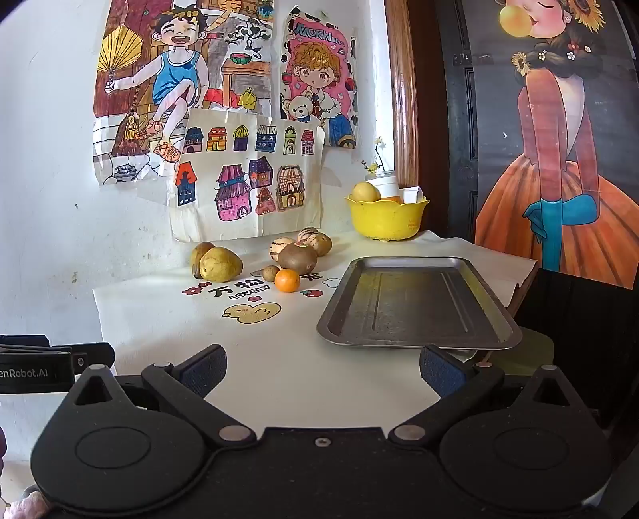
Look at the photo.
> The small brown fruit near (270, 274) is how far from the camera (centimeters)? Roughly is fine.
about 44 cm
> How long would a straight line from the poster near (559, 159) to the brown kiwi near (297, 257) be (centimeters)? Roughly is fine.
about 81 cm
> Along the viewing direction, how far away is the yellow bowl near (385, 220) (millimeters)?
about 651 mm
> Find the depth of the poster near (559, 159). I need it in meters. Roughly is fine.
about 0.62 m
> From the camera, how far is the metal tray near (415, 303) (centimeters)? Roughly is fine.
about 36 cm
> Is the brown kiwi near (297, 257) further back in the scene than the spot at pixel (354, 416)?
yes
